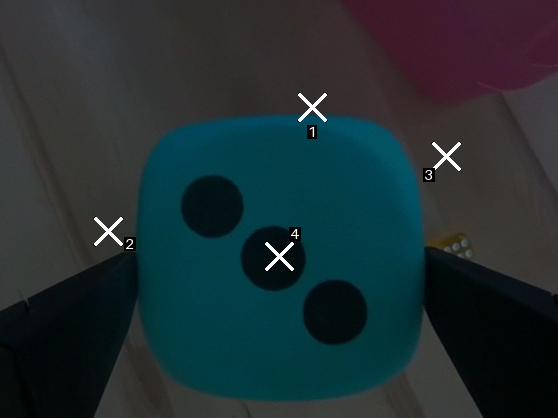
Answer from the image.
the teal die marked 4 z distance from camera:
103 mm
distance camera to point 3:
183 mm
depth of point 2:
181 mm
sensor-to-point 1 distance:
183 mm
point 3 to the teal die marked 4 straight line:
118 mm
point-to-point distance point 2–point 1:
117 mm
